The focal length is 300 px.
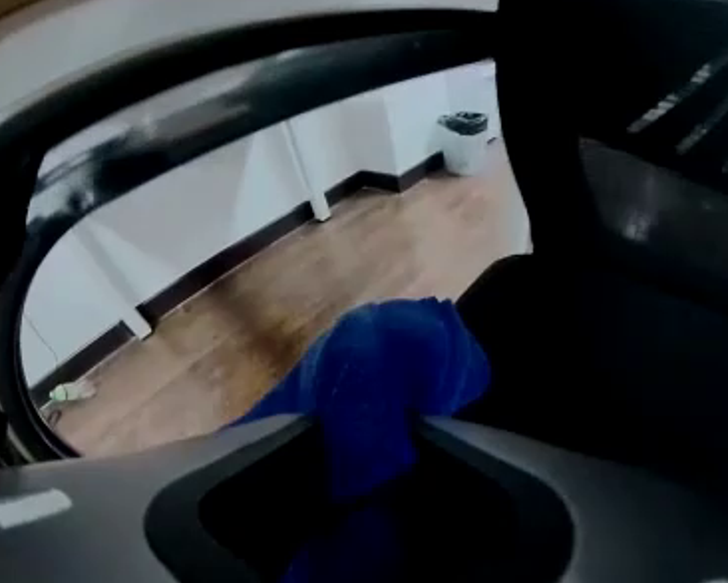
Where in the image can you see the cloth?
[374,383]

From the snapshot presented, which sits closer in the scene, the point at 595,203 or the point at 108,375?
the point at 595,203

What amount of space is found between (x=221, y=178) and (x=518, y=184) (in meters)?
1.115

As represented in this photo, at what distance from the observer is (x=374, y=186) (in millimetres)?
1480

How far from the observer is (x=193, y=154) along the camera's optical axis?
8.2 cm

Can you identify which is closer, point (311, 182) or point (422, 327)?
point (422, 327)

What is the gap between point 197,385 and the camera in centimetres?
82.3

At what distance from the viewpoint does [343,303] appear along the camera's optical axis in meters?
0.947

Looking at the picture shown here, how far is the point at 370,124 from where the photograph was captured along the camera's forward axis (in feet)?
4.072

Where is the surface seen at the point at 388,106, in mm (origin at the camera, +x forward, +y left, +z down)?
(1154, -107, -798)

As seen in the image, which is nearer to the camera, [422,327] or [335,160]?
[422,327]

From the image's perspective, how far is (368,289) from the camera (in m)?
0.972

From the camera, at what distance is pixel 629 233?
0.581ft

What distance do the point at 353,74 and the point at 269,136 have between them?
1181 mm

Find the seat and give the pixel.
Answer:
(669,363)

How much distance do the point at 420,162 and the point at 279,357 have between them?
1.153 meters

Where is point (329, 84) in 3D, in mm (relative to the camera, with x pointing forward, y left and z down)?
(100, 14, -80)

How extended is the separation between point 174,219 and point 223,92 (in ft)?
3.700

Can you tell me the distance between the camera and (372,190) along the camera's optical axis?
1486mm
